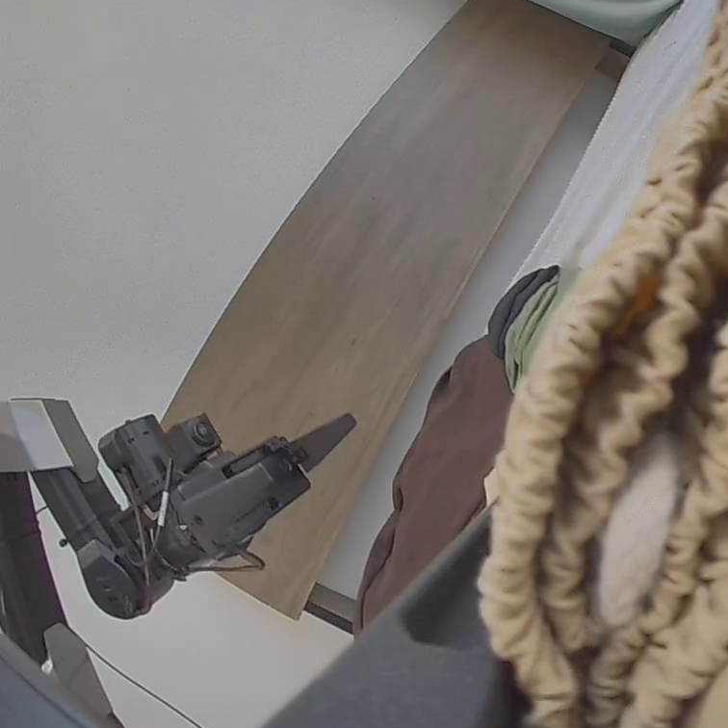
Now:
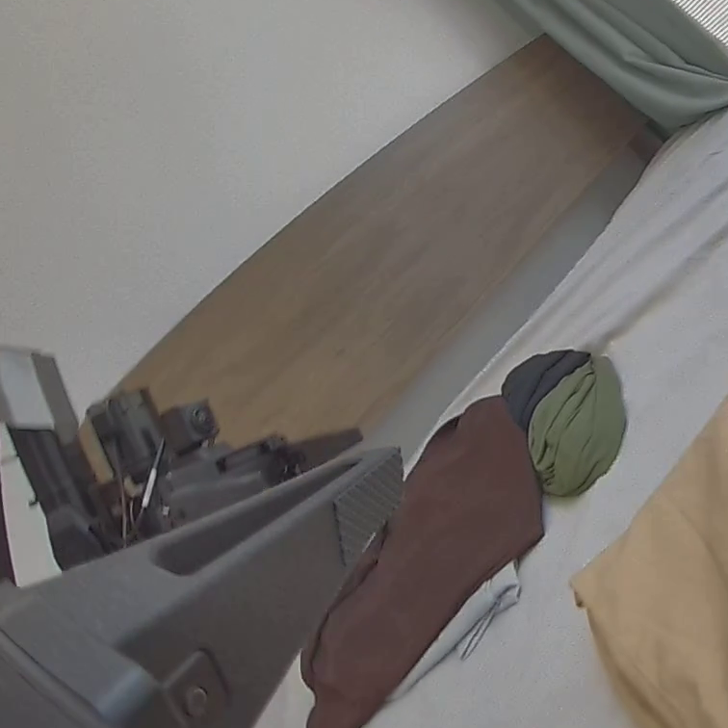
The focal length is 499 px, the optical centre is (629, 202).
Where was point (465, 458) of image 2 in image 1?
[455, 405]
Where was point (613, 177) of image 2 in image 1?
[587, 103]
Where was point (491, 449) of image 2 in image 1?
[478, 389]
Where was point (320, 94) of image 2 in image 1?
[279, 102]
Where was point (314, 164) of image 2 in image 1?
[289, 169]
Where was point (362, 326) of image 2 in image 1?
[369, 310]
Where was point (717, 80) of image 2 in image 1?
out of view
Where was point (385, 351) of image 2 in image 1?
[397, 329]
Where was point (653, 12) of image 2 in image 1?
out of view
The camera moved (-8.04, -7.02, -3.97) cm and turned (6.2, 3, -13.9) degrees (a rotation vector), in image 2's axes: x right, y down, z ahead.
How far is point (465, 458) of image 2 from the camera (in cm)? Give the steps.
Same point in image 1: (455, 405)
Lens distortion: too large to triangulate
Depth ≈ 49.0 cm
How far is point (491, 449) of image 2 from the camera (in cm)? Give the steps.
Same point in image 1: (478, 389)
Lens distortion: too large to triangulate
Depth ≈ 48.4 cm
